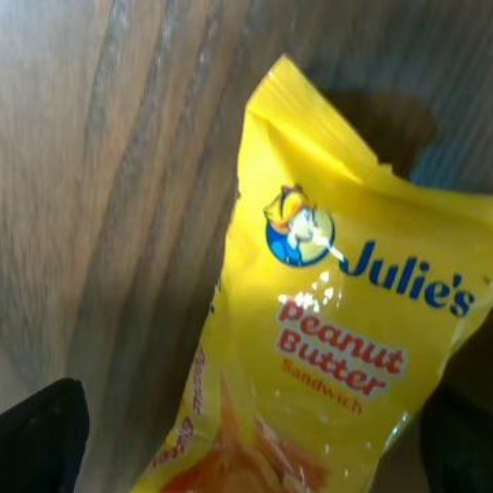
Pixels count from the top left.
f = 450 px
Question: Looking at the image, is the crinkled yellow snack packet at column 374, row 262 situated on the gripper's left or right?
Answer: Right

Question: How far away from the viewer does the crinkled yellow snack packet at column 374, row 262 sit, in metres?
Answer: Approx. 0.075 m

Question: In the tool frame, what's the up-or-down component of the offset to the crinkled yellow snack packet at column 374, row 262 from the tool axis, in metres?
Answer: Up 0.037 m

